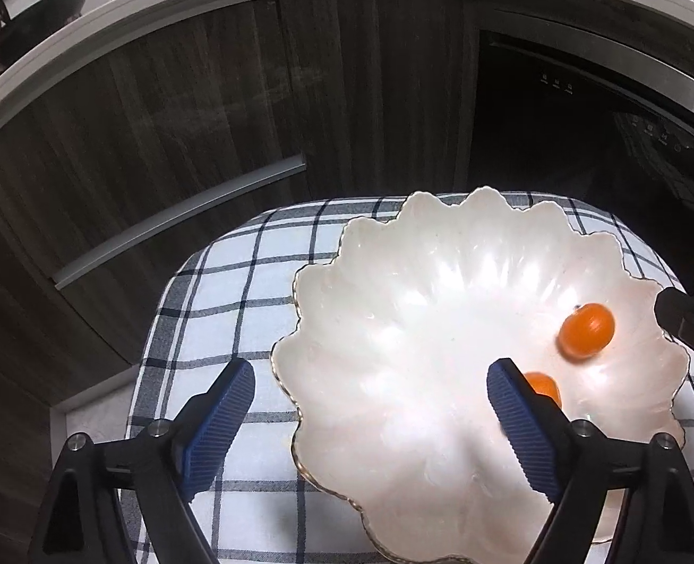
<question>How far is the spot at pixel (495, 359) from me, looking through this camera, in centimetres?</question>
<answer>22.6 centimetres.</answer>
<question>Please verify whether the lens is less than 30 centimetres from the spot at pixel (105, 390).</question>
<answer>No.</answer>
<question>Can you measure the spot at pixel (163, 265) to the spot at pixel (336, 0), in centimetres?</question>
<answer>58.2 centimetres.</answer>
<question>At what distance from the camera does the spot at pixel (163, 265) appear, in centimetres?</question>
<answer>58.2 centimetres.</answer>
